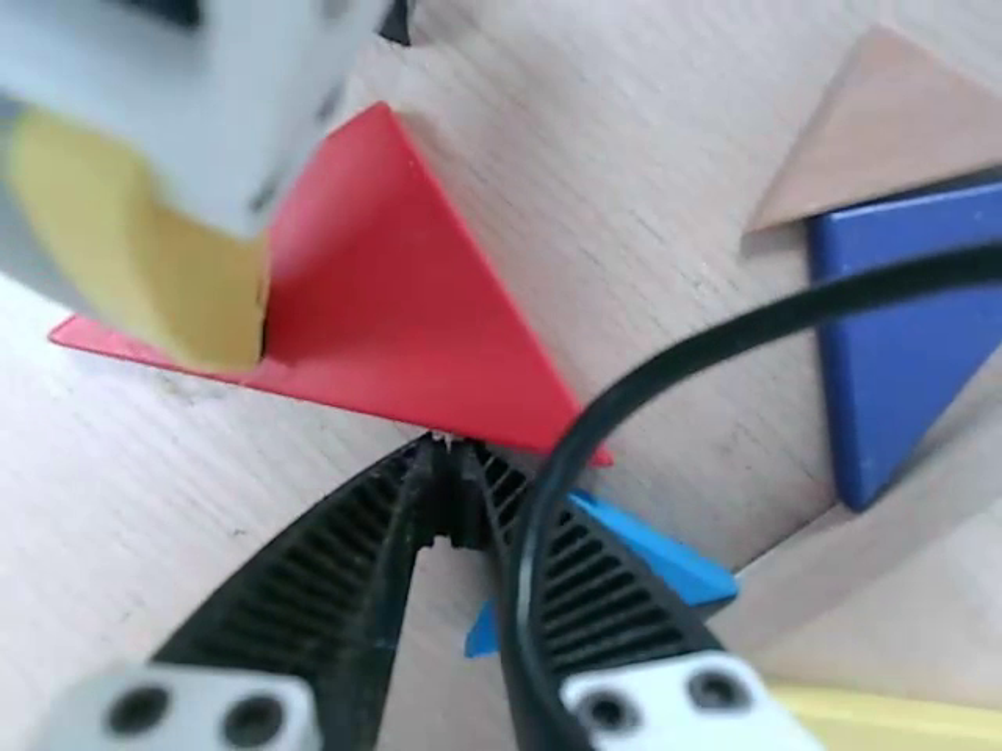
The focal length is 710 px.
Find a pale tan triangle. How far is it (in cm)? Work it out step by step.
Location: (875, 132)
Edges: (843, 64), (882, 195)
Apparent size = sqrt((882 - 843)^2 + (195 - 64)^2) = 137 px
Actual size: about 2.2 cm
Distance = focal length * actual size / apparent size = 710 * 2.2 / 137 = 11.4 cm
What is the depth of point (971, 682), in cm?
12.7
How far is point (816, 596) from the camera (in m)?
0.122
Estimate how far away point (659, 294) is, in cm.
12.2
